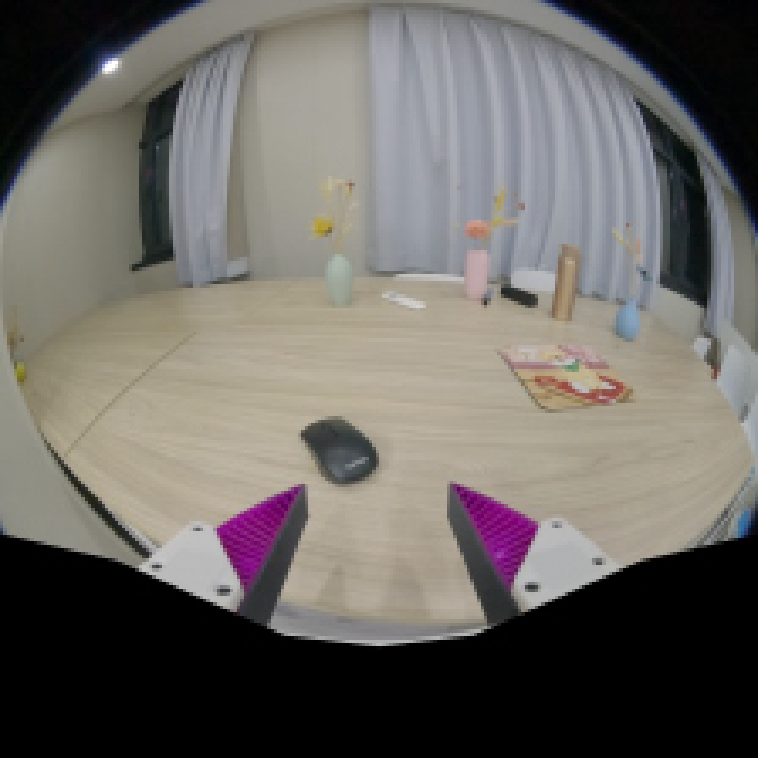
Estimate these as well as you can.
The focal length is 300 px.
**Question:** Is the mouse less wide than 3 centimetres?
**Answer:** No

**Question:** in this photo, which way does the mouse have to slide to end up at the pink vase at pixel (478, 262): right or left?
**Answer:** right

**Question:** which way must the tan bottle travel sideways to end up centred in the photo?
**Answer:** left

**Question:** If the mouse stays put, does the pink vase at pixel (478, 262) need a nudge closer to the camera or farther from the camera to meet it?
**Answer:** closer

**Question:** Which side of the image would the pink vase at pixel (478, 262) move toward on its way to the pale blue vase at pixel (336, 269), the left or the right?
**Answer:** left

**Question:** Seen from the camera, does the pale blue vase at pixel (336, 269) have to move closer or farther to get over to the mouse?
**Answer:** closer

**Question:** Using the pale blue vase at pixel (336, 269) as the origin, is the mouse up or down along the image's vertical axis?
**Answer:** down

